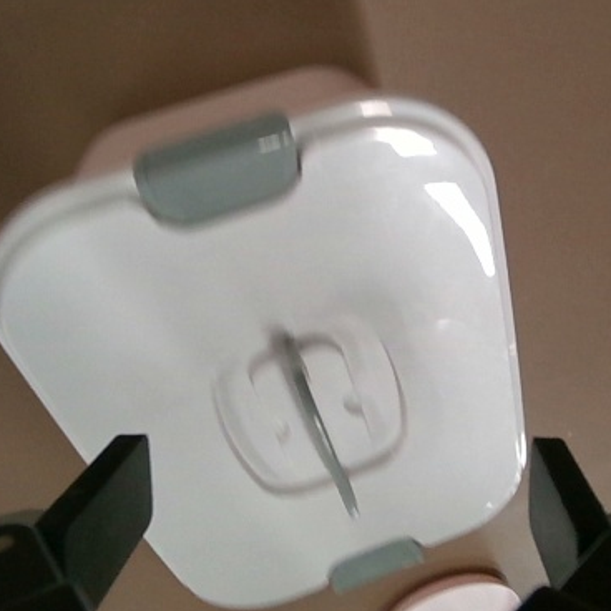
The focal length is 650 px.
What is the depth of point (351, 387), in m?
0.349
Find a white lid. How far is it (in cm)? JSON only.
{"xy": [148, 326], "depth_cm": 29.3}
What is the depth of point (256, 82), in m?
0.392
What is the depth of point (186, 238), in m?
0.273
